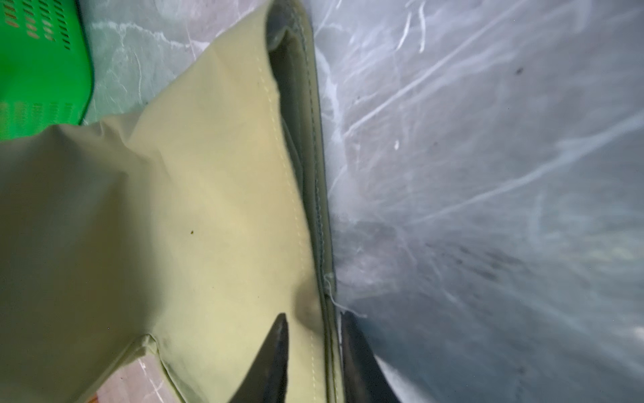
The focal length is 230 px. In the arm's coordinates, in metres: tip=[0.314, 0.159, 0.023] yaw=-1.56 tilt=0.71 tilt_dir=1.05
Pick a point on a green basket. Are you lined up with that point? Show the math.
Green basket: pixel (45, 64)
Spot straight below the gripper: (318, 317)
Offset right in the image: about -0.309 m
Offset up in the image: about 0.156 m
Image right, in the arm's axes = (cos(yaw), sin(yaw)) = (cos(-1.56), sin(-1.56)) = (0.011, -1.000)
Image up, in the arm's axes = (-sin(yaw), cos(yaw)) = (1.000, 0.011)
Move = offset right * image right + offset up * image up = -0.309 * (0.011, -1.000) + 0.156 * (1.000, 0.011) = (0.153, 0.311) m
Goal = tip + move = (0.314, 0.159) + (0.153, 0.311) = (0.467, 0.470) m
Length of the move = sqrt(0.153^2 + 0.311^2) = 0.347 m
Lined up (within 0.02 m)? 0.347 >= 0.02, so no
